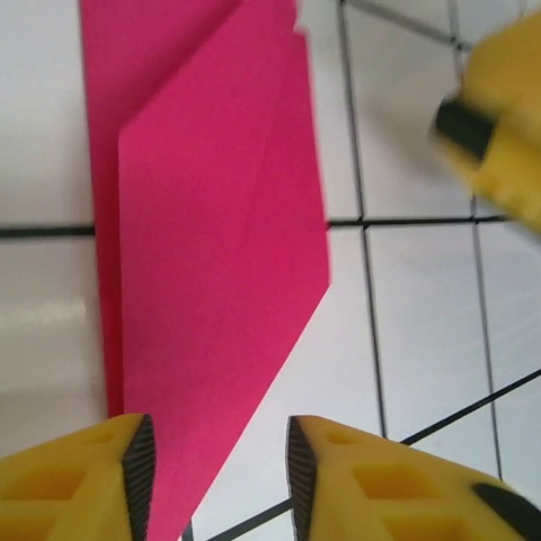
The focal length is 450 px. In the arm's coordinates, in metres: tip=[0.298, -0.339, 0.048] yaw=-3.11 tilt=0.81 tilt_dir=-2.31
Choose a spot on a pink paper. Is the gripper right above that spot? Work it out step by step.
Pink paper: at (224, 273)
Where the gripper would land: (134, 403)
Gap right in the picture: about 0.032 m
Gap up in the picture: about 0.039 m
Picture right, in the arm's axes = (cos(yaw), sin(yaw)) = (cos(-3.11), sin(-3.11)) = (-1.000, -0.032)
Picture up, in the arm's axes = (-sin(yaw), cos(yaw)) = (0.032, -1.000)
Move = gap right * picture right + gap up * picture up = 0.032 * (-1.000, -0.032) + 0.039 * (0.032, -1.000) = (-0.031, -0.040) m
Goal = tip + move = (0.298, -0.339) + (-0.031, -0.040) = (0.267, -0.379) m
Distance to move = sqrt((-0.031)^2 + (-0.040)^2) = 0.051 m
Lined up (within 0.02 m)? 0.051 >= 0.02, so no
